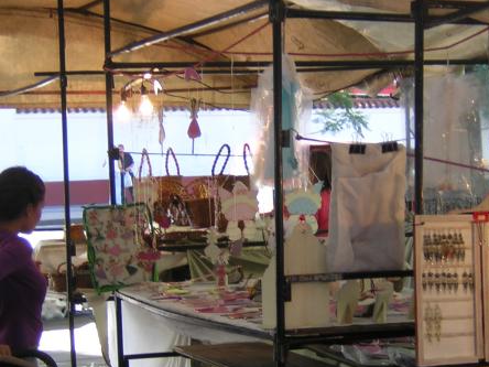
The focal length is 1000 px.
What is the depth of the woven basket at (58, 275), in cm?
898.8
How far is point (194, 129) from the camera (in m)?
6.289
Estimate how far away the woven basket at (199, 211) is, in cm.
709.4
